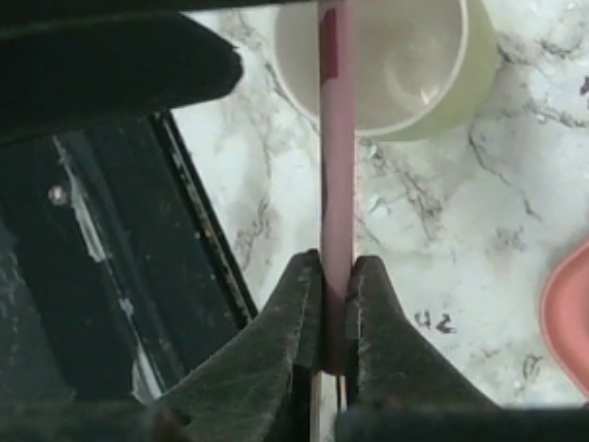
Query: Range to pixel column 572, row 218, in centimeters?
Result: Roughly 35.0 centimeters.
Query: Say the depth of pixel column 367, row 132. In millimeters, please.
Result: Roughly 286 millimeters.
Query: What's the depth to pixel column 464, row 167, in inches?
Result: Roughly 14.6 inches.
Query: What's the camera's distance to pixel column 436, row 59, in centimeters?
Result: Roughly 36.6 centimeters.
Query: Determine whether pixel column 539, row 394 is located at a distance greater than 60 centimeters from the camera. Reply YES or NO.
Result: NO.
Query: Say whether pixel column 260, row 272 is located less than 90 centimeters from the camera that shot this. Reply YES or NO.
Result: YES.
